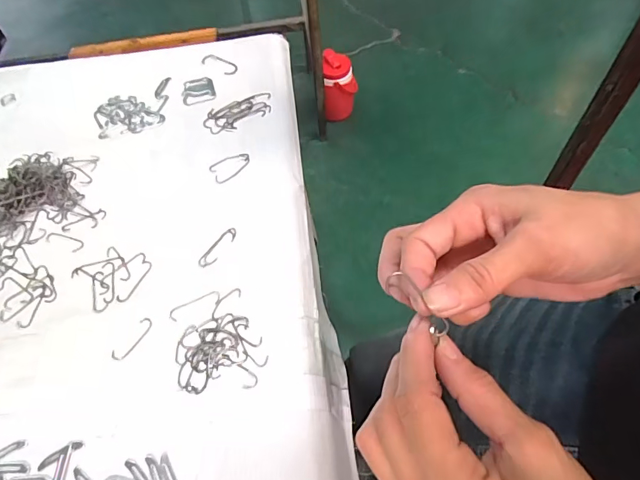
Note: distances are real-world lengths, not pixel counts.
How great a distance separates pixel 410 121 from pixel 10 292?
1444 millimetres

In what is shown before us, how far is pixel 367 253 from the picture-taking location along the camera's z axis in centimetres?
123.4

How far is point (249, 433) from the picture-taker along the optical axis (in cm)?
31.4

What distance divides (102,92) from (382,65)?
1416 mm

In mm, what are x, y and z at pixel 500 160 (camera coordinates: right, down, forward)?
(643, -284, 1563)

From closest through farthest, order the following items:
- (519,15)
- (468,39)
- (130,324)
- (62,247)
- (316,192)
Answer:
(130,324) → (62,247) → (316,192) → (468,39) → (519,15)

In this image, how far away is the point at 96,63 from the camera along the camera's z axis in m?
0.52

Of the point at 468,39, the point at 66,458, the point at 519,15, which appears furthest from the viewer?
the point at 519,15

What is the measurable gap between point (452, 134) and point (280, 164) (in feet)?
4.22

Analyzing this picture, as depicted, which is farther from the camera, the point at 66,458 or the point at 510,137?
the point at 510,137

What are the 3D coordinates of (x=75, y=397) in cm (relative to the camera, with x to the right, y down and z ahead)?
(-18.5, 11.9, 33.2)

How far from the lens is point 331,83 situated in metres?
1.39

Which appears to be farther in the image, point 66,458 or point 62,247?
point 62,247

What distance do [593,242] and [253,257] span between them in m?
0.27

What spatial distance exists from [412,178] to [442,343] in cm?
131.2

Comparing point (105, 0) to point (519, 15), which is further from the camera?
point (519, 15)

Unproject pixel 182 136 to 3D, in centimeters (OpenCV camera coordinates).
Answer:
(-14.6, -11.1, 46.8)

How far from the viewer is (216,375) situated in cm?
33.6

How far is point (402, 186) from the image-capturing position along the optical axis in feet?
4.75

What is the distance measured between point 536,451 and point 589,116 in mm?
610

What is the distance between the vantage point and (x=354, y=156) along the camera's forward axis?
1.48 m

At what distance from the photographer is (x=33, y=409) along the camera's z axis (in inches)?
13.01

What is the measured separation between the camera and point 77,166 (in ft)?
1.47
